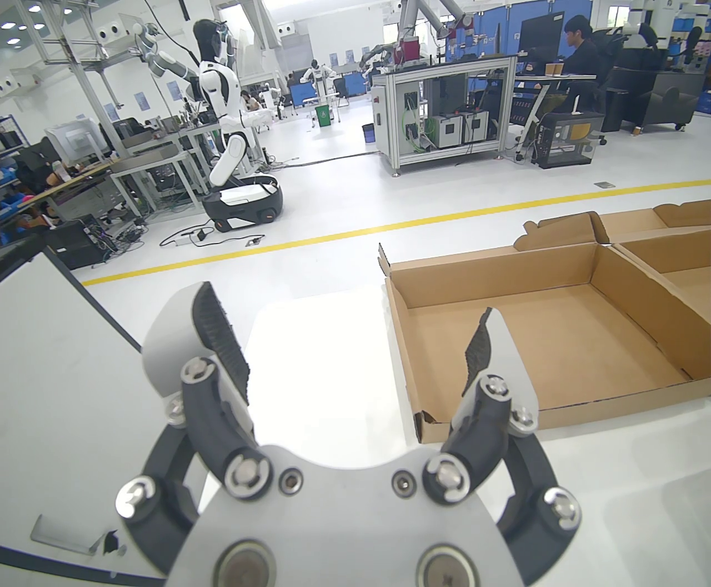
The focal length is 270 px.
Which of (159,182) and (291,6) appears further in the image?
(291,6)

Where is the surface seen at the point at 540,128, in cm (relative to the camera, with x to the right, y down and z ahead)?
(181.6, -159.1, 237.1)

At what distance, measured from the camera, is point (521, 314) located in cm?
37.3

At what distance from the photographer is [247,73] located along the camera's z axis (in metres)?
4.975

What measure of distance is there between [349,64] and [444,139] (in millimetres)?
4083

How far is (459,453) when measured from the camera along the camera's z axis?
6.5cm

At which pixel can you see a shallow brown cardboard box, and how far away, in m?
(555, 334), 0.338 m

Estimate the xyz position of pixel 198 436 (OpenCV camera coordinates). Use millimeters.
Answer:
(-39, 37, 68)

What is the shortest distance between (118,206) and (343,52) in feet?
16.327

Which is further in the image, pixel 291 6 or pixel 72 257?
pixel 291 6

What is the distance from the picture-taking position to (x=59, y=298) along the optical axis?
39.6 centimetres

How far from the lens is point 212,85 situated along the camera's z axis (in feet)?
6.135

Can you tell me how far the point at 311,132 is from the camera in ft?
17.001

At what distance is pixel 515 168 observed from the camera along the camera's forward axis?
8.167 feet

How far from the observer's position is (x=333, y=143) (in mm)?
4397

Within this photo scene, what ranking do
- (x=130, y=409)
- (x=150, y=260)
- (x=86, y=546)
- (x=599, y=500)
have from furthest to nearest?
(x=150, y=260), (x=130, y=409), (x=86, y=546), (x=599, y=500)

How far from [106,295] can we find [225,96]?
1.802 m

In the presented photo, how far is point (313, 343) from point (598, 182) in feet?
9.488
